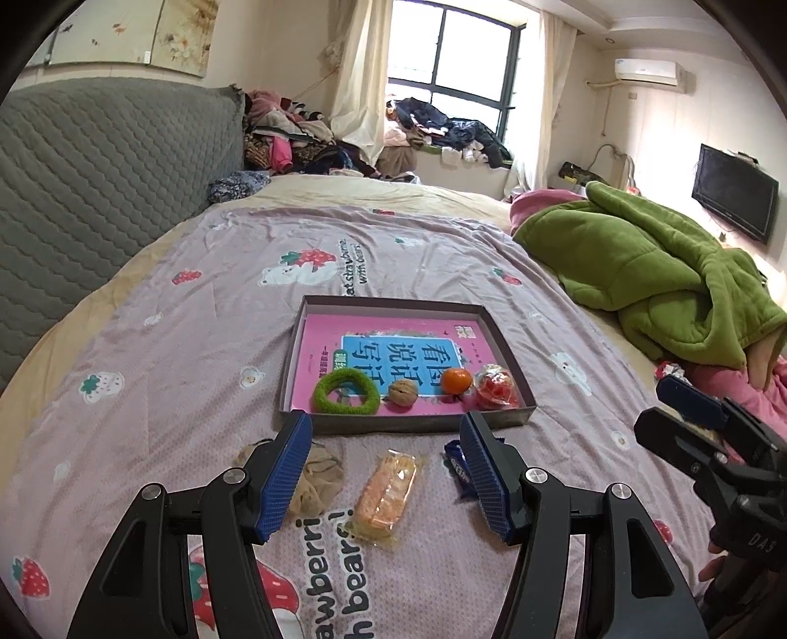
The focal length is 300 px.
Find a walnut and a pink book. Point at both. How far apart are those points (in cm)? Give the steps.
Walnut: at (402, 392), depth ≈ 34.1 cm
Pink book: at (384, 339), depth ≈ 44.9 cm
Difference across the image ≈ 6.3 cm
Depth difference = 44.9 − 34.1 = 10.8 cm
Total distance = √(difference across the image² + depth difference²) = √(6.3² + 10.8²) = 12.5 cm
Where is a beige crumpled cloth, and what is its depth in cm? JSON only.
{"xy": [317, 479], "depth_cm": 24.2}
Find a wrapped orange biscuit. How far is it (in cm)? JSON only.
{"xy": [389, 492], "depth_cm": 24.1}
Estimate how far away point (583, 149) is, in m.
2.293
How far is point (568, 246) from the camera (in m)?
0.703
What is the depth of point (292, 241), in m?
0.674
